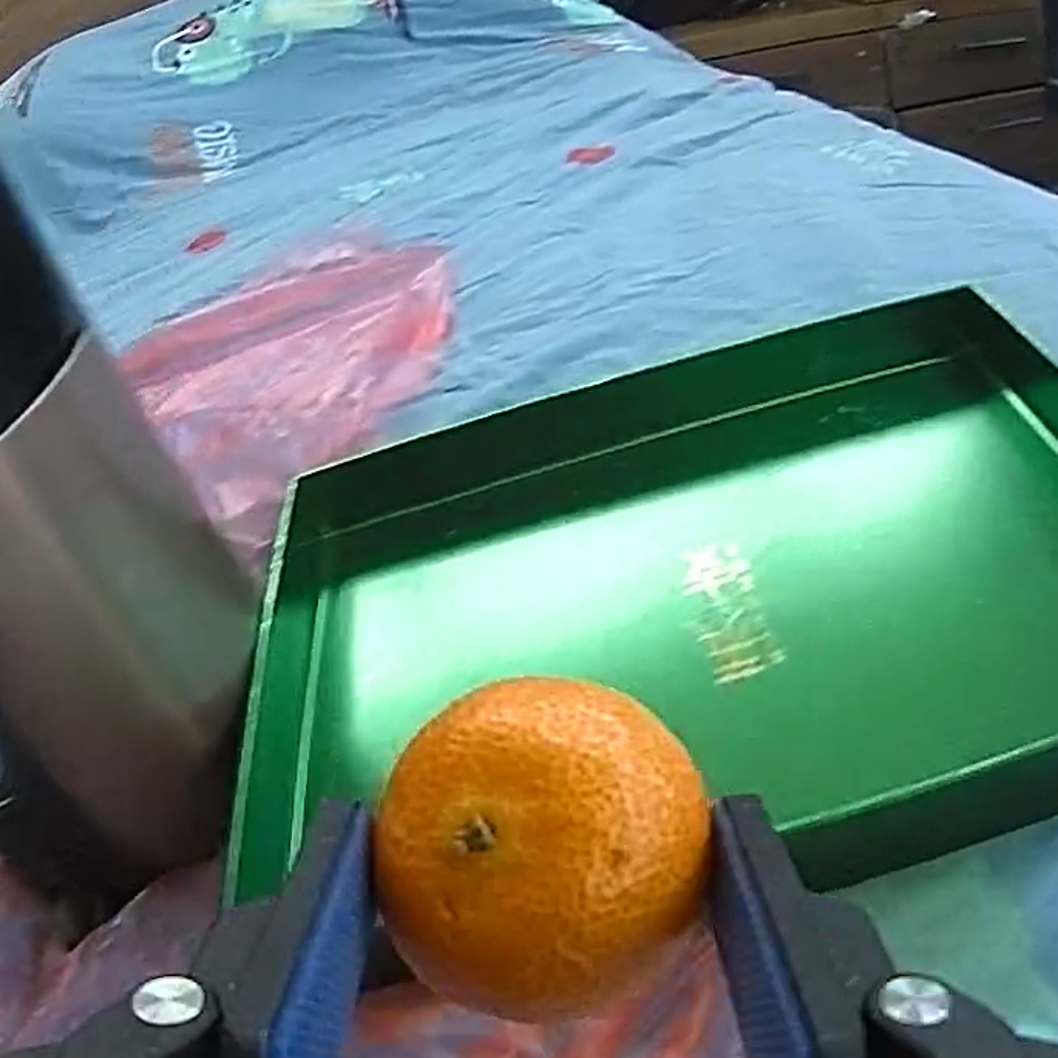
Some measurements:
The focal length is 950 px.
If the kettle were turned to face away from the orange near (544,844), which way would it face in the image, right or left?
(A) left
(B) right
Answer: A
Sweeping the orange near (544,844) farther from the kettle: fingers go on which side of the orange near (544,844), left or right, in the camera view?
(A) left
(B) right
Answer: A
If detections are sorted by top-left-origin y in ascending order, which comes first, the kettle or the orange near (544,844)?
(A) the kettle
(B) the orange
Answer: A
